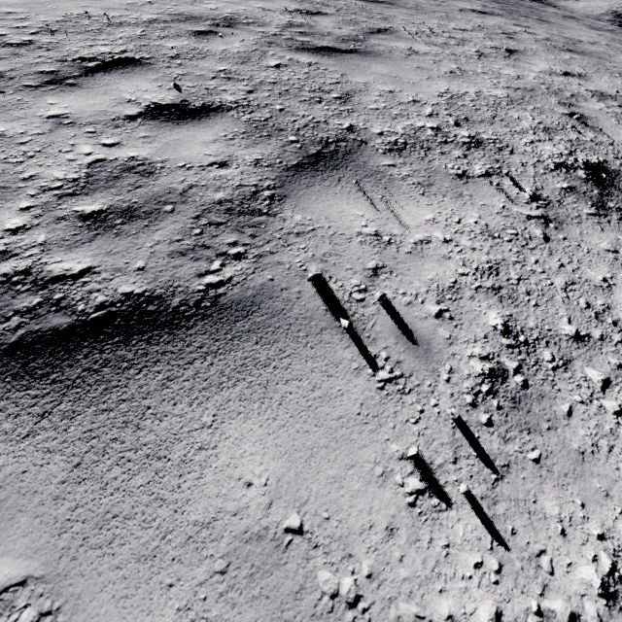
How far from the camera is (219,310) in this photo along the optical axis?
130cm

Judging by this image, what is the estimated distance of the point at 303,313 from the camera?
133 centimetres

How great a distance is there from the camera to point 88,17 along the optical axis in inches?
134

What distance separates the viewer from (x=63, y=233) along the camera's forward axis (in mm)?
1476

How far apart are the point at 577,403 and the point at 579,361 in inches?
8.8

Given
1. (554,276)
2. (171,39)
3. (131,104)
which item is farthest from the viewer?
(171,39)

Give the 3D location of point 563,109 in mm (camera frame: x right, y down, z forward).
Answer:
(2729, -2182, 3365)

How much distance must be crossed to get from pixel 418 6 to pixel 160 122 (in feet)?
24.9

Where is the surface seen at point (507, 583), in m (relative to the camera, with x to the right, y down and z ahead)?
(0.54, 0.74, 0.85)

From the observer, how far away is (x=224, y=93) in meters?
2.59

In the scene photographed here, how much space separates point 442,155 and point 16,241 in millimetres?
2679

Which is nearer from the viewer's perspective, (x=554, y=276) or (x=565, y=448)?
(x=565, y=448)

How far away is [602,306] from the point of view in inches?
60.9

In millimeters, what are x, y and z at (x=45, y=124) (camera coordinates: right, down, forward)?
(-1714, -1200, 2006)

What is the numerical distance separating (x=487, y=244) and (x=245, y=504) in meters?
1.74

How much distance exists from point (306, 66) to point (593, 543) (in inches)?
158

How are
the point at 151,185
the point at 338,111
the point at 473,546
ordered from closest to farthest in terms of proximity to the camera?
the point at 473,546 → the point at 151,185 → the point at 338,111

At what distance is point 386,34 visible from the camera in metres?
4.62

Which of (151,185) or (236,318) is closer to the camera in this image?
(236,318)

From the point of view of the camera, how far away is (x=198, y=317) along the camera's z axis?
1.27m

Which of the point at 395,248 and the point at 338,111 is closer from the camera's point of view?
the point at 395,248

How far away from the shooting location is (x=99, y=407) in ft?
3.34

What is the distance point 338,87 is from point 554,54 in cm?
528
